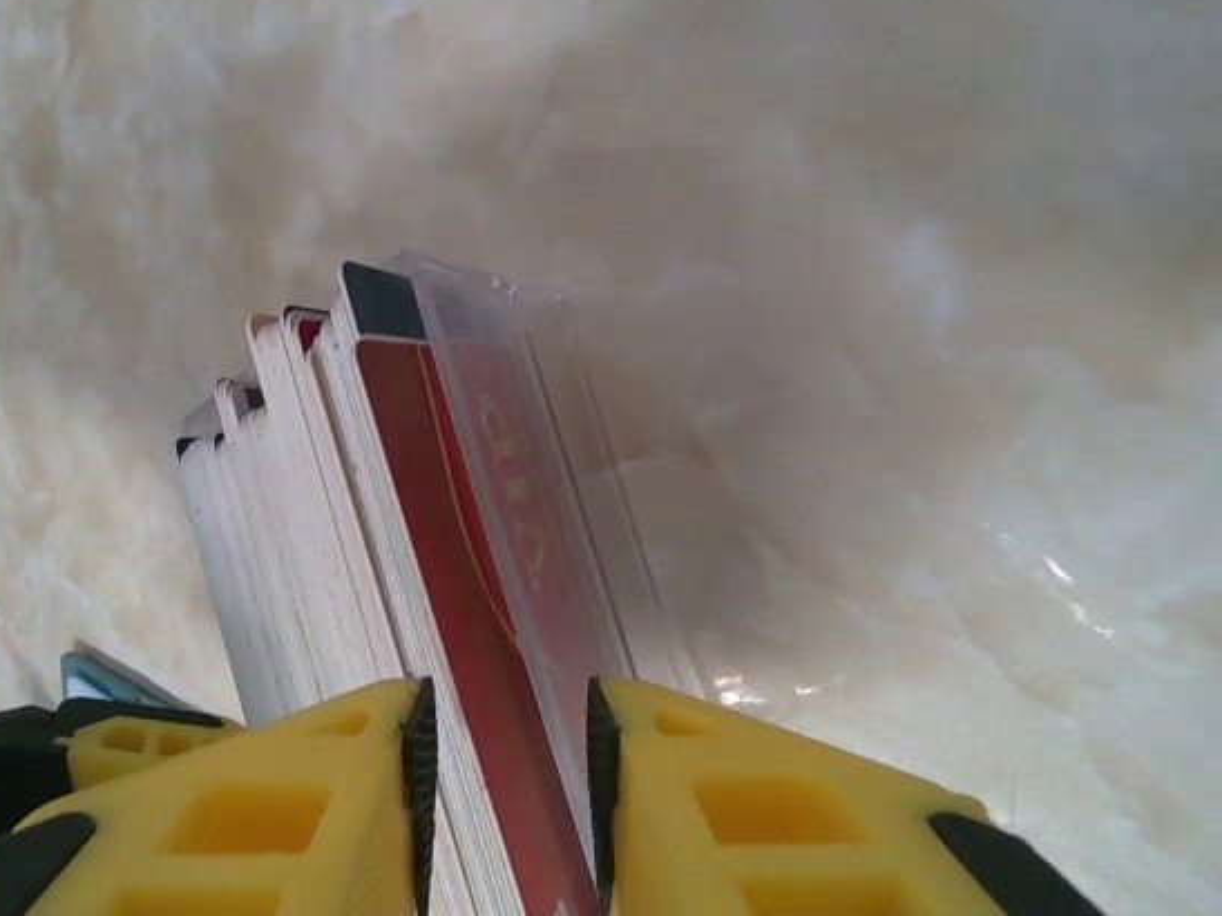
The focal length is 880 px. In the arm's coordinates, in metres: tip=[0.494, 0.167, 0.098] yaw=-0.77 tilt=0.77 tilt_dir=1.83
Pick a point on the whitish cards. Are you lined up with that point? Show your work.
Whitish cards: at (273, 514)
Spot straight below the gripper: (807, 555)
Offset right in the image: about -0.064 m
Offset up in the image: about 0.010 m
Image right, in the arm's axes = (cos(yaw), sin(yaw)) = (cos(-0.77), sin(-0.77)) = (0.718, -0.696)
Image up, in the arm's axes = (-sin(yaw), cos(yaw)) = (0.696, 0.718)
Move = offset right * image right + offset up * image up = -0.064 * (0.718, -0.696) + 0.010 * (0.696, 0.718) = (-0.039, 0.052) m
Target = tip + move = (0.494, 0.167) + (-0.039, 0.052) = (0.455, 0.219) m
Distance to move = sqrt((-0.039)^2 + 0.052^2) = 0.065 m
Lined up (within 0.02 m)? 0.065 >= 0.02, so no
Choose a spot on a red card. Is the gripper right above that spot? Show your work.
Red card: at (452, 581)
Spot straight below the gripper: (807, 555)
Offset right in the image: about -0.025 m
Offset up in the image: about 0.006 m (measured in the arm's xy plane; from this camera angle, the point appears below the landing spot)
Image right, in the arm's axes = (cos(yaw), sin(yaw)) = (cos(-0.77), sin(-0.77)) = (0.718, -0.696)
Image up, in the arm's axes = (-sin(yaw), cos(yaw)) = (0.696, 0.718)
Move = offset right * image right + offset up * image up = -0.025 * (0.718, -0.696) + 0.006 * (0.696, 0.718) = (-0.014, 0.022) m
Target = tip + move = (0.494, 0.167) + (-0.014, 0.022) = (0.480, 0.189) m
Distance to move = sqrt((-0.014)^2 + 0.022^2) = 0.026 m
Lined up (within 0.02 m)? 0.026 >= 0.02, so no
